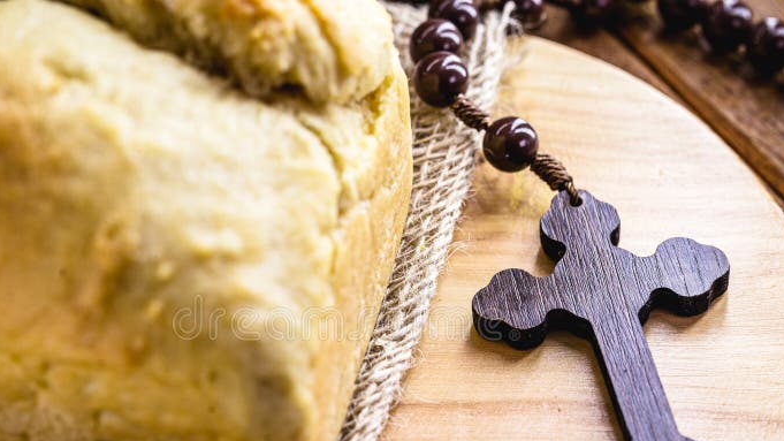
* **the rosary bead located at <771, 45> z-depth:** 26.2 cm
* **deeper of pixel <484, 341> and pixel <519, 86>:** pixel <519, 86>
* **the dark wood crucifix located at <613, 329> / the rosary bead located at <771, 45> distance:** 8.4 cm
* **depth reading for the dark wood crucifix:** 20.8 cm
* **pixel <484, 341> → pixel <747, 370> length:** 3.7 cm
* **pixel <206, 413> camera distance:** 17.9 cm
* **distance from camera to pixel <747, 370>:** 20.5 cm
